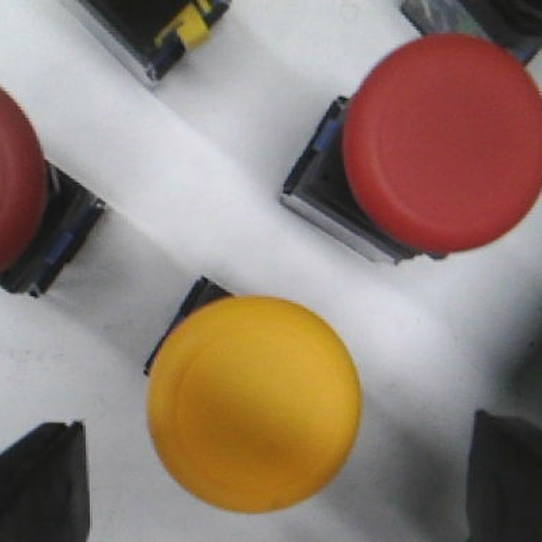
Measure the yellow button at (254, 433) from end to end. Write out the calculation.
Actual size ≈ 3.8 cm
Endpoints: (254, 296), (254, 511)
Size in pixels = 511 - 296 = 215 px
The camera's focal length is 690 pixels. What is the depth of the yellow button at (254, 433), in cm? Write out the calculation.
Distance = focal length * actual size / size in pixels = 690 * 3.8 / 215 = 12.2 cm
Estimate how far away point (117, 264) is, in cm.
18.9
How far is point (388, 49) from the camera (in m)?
0.196
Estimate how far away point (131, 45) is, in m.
0.159
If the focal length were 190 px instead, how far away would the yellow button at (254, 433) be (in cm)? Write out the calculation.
Distance = focal length * actual size / size in pixels = 190 * 3.8 / 215 = 3.4 cm
